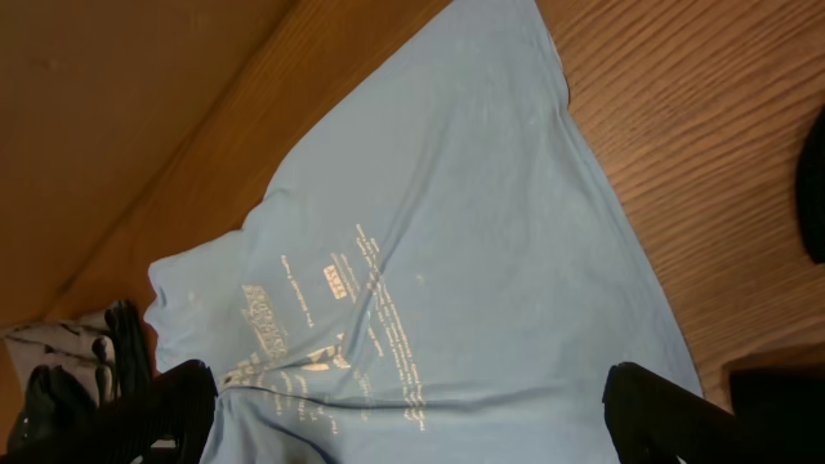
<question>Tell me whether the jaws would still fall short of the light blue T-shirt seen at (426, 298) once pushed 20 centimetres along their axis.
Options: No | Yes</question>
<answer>Yes</answer>
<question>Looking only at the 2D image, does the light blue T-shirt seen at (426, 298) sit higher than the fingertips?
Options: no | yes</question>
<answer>yes</answer>
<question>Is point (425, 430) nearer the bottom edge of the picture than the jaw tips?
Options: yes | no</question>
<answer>yes</answer>
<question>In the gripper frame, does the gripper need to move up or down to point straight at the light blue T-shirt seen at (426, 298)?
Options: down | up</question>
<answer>down</answer>
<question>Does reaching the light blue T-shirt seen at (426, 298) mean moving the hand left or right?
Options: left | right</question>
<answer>right</answer>
